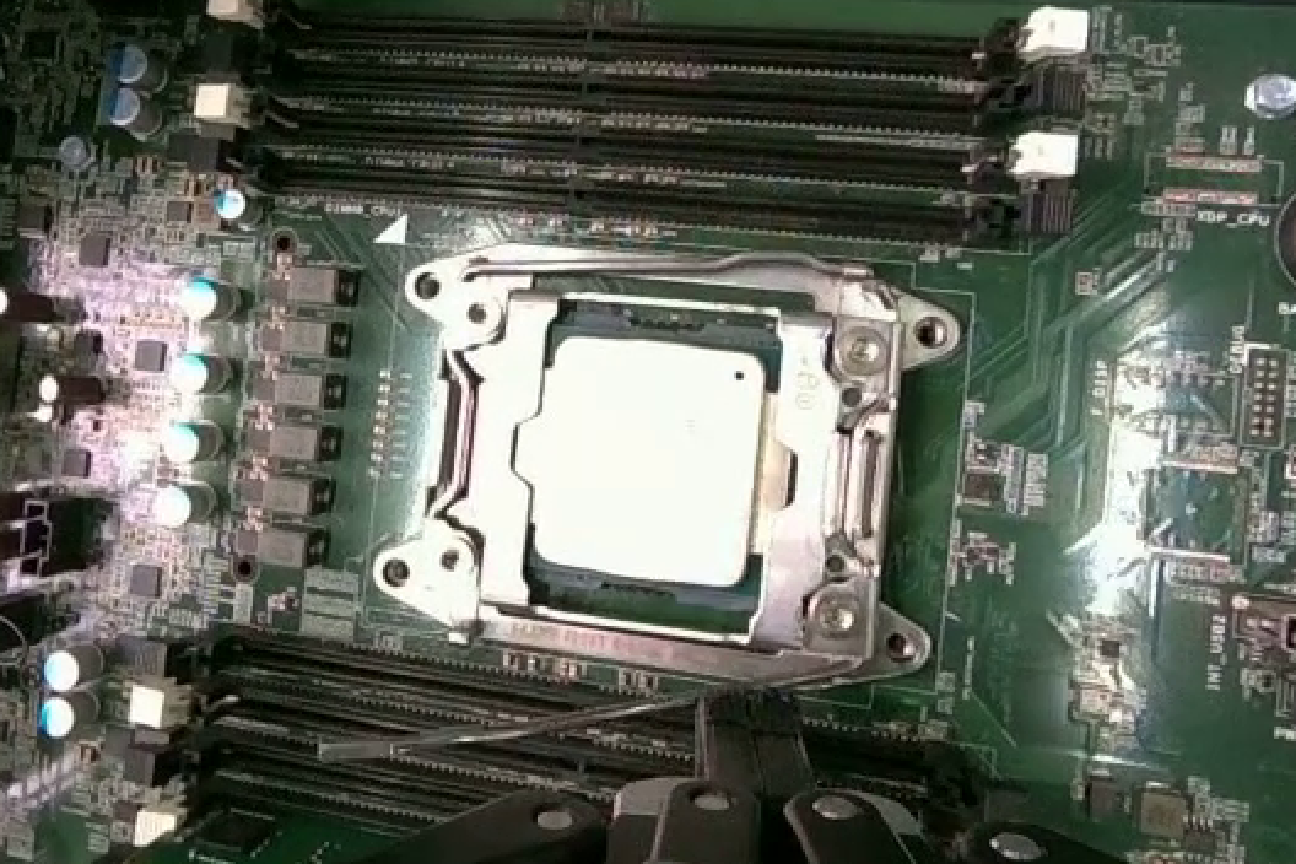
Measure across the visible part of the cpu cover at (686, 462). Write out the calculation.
Real size ≈ 8.1 cm
Edges: (441, 439), (890, 482)
Size in the image = √((890 - 441)² + (482 - 439)²) = 451 px
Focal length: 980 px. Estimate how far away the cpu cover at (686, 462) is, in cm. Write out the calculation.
Distance from the camera = focal length × real size / size in the image = 980 × 8.1 / 451 = 17.6 cm
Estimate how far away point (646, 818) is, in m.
0.107
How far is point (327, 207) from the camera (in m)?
0.195
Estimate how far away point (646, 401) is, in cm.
17.3
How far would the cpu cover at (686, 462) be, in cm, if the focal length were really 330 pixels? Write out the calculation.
Distance from the camera = focal length × real size / size in the image = 330 × 8.1 / 451 = 5.9 cm
